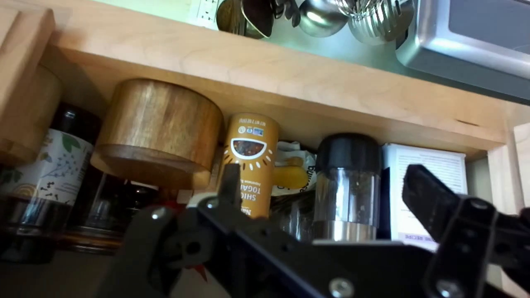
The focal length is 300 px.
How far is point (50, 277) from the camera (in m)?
0.40
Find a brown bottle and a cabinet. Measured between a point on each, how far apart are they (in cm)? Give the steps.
Brown bottle: pixel (250, 174), depth ≈ 25.1 cm
Cabinet: pixel (285, 68), depth ≈ 22.7 cm
Gap across the image ≈ 8.6 cm
Depth gap = 25.1 − 22.7 = 2.4 cm
Total distance = √(gap across the image² + depth gap²) = √(8.6² + 2.4²) = 8.9 cm
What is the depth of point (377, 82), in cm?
23.9
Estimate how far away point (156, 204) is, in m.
0.38
